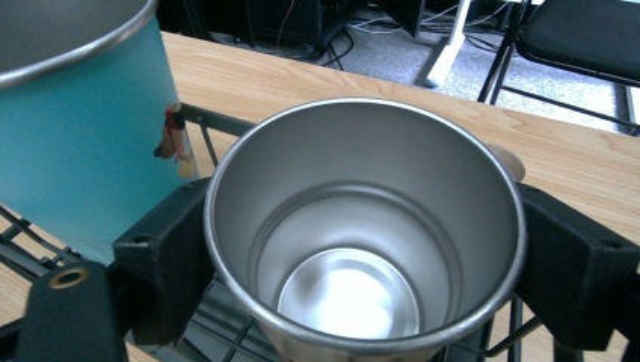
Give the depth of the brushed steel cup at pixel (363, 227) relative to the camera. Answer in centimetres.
Roughly 13 cm from the viewpoint.
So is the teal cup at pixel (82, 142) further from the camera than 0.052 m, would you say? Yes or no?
Yes.
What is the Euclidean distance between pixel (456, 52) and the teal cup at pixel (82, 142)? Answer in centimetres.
Approximately 175 cm.
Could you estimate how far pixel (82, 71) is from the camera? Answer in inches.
Close to 3 in.
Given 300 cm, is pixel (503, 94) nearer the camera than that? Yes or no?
Yes.
